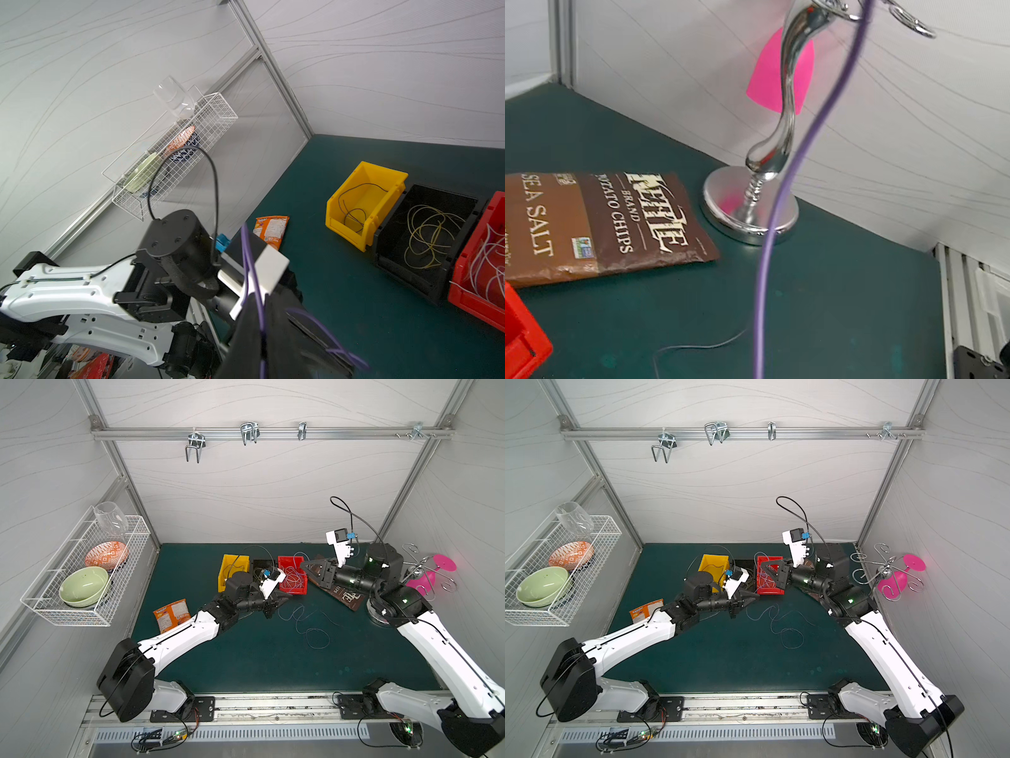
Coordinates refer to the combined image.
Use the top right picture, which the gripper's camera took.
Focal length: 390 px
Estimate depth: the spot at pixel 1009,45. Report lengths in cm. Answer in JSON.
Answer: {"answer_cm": 51.9}
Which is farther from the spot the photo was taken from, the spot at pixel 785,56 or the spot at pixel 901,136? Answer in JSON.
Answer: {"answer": "spot at pixel 901,136"}
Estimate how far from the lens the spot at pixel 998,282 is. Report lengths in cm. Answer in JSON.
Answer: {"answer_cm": 62.1}
